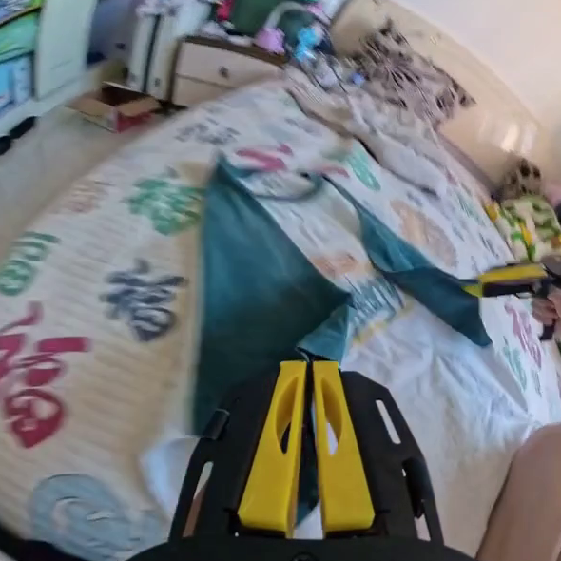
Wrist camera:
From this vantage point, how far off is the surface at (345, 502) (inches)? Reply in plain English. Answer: The surface at (345, 502) sits 1.9 in from the camera.
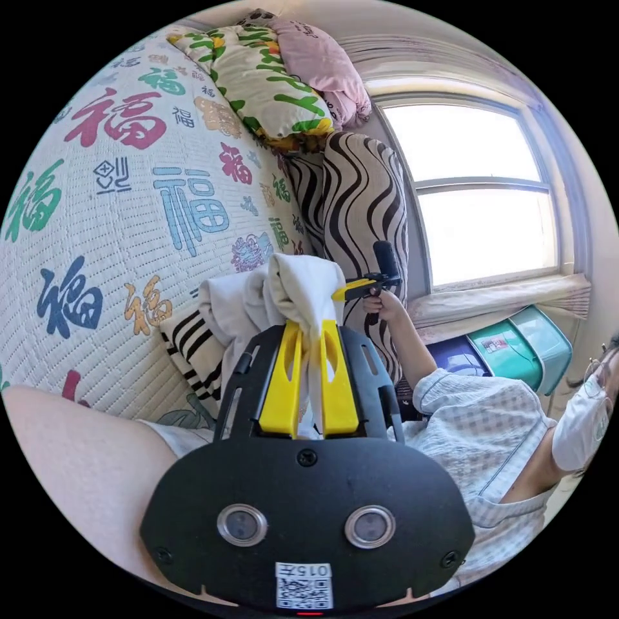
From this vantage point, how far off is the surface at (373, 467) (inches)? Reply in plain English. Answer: The surface at (373, 467) sits 1.6 in from the camera.
